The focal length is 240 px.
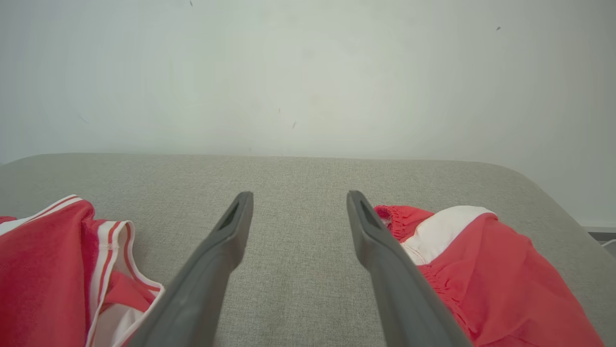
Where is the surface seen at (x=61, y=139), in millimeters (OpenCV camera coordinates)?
(-678, -91, 625)

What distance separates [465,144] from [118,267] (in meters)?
0.633

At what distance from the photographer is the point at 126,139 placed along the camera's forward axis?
0.603 meters

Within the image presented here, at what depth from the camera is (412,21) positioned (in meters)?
0.406

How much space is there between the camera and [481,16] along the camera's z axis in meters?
0.390

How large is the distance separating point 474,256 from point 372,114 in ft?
1.206

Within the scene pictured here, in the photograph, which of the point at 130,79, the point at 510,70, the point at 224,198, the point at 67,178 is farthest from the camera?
the point at 130,79

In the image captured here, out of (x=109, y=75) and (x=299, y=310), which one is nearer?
(x=299, y=310)

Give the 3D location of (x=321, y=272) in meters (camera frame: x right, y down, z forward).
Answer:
(0.014, 0.096, 0.226)

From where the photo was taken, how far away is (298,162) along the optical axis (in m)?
0.396

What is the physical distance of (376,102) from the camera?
0.492 m

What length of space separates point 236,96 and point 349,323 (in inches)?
18.56

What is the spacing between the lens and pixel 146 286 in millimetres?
200

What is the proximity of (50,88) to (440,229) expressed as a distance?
85.6 cm

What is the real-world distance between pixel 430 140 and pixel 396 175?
0.745ft

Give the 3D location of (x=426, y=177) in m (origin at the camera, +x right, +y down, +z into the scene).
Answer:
(0.187, 0.008, 0.363)

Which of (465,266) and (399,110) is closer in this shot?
(465,266)

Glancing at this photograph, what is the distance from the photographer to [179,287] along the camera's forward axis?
6.3 cm

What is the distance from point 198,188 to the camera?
33.5cm

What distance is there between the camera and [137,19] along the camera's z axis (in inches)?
17.43

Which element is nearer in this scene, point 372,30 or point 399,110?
point 372,30

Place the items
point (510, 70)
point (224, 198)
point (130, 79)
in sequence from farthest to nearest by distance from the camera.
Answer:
point (130, 79) > point (510, 70) > point (224, 198)

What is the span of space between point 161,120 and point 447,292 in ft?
2.083
